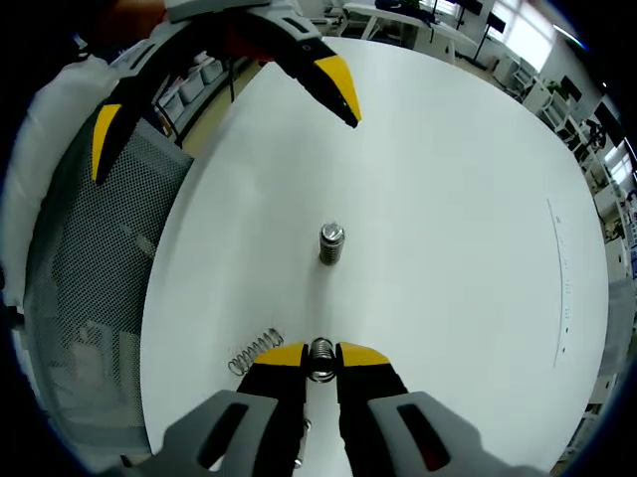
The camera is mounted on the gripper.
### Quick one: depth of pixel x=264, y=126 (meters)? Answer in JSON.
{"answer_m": 0.232}

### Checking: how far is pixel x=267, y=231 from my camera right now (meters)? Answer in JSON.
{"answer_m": 0.188}

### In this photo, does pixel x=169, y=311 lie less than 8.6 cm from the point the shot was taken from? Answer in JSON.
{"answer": false}

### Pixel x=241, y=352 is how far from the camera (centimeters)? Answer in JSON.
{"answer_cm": 15.5}

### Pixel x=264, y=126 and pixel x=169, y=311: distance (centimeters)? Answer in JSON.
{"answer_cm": 24.5}

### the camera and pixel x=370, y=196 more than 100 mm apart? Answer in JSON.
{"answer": true}

